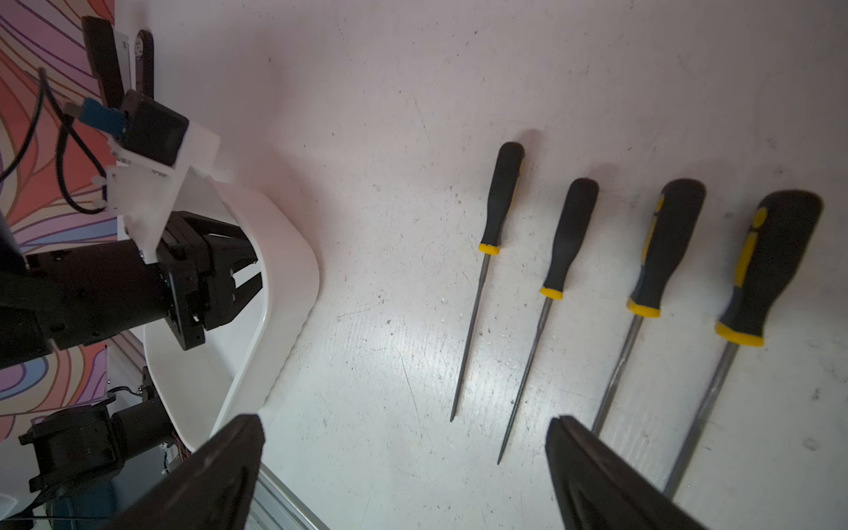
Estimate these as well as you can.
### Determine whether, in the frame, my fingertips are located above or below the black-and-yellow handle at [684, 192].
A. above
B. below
B. below

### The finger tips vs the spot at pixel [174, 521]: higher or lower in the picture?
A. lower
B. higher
B. higher

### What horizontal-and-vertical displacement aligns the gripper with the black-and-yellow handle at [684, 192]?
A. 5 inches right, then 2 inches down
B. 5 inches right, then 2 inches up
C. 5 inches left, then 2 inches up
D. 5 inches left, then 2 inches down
B. 5 inches right, then 2 inches up

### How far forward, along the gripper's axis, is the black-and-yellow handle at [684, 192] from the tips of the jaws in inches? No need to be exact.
3 inches

